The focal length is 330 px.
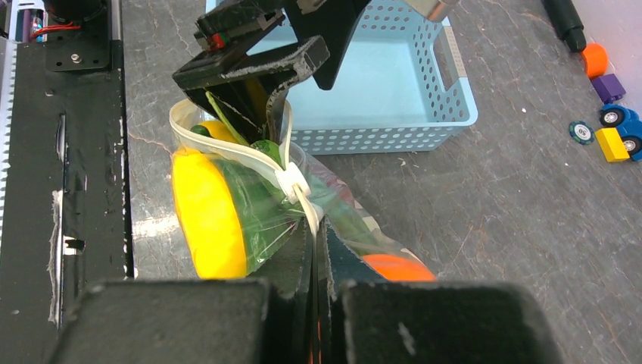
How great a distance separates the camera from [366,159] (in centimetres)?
42.3

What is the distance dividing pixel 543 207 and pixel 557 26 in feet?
1.116

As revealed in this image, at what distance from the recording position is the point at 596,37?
54.7 cm

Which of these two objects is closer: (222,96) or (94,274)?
(222,96)

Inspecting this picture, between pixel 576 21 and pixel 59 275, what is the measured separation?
31.48 inches

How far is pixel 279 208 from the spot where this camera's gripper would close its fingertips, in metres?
0.024

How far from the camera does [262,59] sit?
6.06 inches

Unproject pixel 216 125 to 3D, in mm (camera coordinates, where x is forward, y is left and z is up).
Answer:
(198, 62, 35)

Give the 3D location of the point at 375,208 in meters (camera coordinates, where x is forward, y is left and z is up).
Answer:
(0.401, -0.068, -0.031)

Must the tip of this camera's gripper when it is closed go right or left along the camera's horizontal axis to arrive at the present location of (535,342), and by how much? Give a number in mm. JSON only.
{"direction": "right", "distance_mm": 22}

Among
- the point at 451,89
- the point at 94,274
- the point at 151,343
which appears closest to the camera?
the point at 151,343

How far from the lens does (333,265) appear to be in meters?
0.088

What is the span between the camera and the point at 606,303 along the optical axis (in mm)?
402

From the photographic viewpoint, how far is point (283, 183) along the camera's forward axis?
15.0 cm

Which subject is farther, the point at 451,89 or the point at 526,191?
the point at 526,191

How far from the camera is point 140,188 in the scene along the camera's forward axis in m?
0.368

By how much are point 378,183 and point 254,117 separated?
247 millimetres

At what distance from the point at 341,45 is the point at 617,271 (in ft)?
1.509

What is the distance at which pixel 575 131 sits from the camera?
1.600 ft

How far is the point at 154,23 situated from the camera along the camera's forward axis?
0.450 meters

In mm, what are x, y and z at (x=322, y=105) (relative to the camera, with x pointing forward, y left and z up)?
(439, -5, 105)

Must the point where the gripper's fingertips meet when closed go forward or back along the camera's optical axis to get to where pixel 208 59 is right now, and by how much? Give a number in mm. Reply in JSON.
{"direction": "forward", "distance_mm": 33}

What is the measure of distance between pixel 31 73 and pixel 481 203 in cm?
58.2

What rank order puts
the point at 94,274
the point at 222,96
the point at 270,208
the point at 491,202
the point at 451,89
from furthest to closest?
the point at 491,202 > the point at 451,89 > the point at 94,274 > the point at 222,96 > the point at 270,208

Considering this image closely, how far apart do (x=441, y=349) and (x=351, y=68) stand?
0.474 metres

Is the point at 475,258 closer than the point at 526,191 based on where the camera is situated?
Yes

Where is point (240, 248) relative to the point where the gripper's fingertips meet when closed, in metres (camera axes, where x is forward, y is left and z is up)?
(0.013, 0.038, -0.016)
